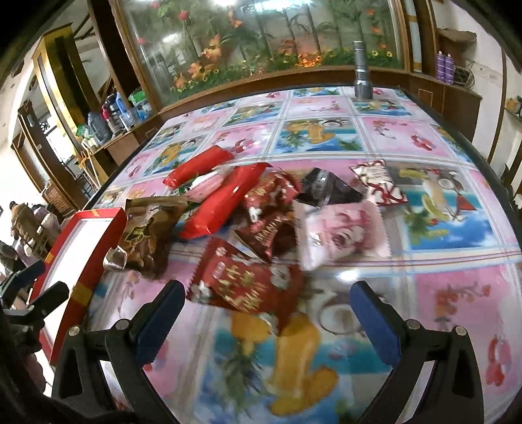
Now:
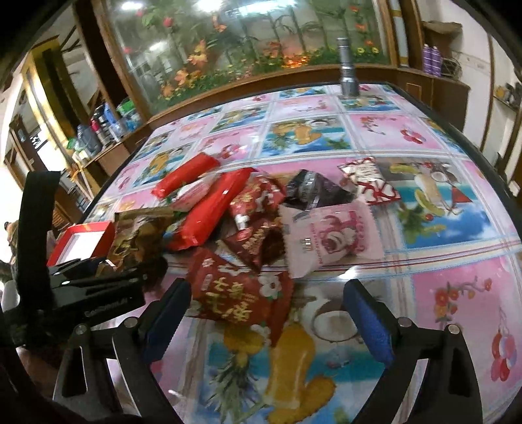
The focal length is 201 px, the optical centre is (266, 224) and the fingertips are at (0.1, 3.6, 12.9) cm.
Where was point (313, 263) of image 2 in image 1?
[323, 258]
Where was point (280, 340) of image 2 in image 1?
[287, 330]
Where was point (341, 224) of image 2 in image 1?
[351, 222]
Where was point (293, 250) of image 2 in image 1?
[304, 244]
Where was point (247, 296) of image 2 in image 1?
[258, 285]
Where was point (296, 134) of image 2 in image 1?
[309, 133]
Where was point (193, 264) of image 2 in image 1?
[206, 252]
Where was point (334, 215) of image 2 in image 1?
[345, 213]
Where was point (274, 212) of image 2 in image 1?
[286, 207]
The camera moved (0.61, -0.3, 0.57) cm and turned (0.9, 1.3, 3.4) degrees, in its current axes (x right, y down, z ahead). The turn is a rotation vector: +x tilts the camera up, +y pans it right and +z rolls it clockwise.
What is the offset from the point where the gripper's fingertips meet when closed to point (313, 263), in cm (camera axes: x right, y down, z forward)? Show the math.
Same point in image 1: (323, 258)
Lens distortion: small
Without the rotation = (323, 258) rotated by (-0.9, -1.3, -3.4) degrees = (320, 258)
Parallax in x = 320 − 313 = 7 px, too small to triangulate
Depth by eye ≈ 12.6 cm
Right of the camera ≈ 3.1 cm
Down from the camera ≈ 2.5 cm
From the fingertips = (right, down, depth) − fingertips = (3.1, 2.5, 12.6) − (0.1, 3.6, 12.9) = (3.0, -1.1, -0.3) cm
Would the fingertips close on that exact spot? maybe
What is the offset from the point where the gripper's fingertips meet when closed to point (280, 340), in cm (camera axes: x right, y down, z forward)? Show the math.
Same point in image 1: (287, 330)
Lens distortion: too large to triangulate
Depth by eye ≈ 11.5 cm
Right of the camera ≈ 0.9 cm
Down from the camera ≈ 7.5 cm
From the fingertips = (right, down, depth) − fingertips = (0.9, 7.5, 11.5) − (0.1, 3.6, 12.9) = (0.8, 3.9, -1.4) cm
Would the fingertips close on that exact spot? no
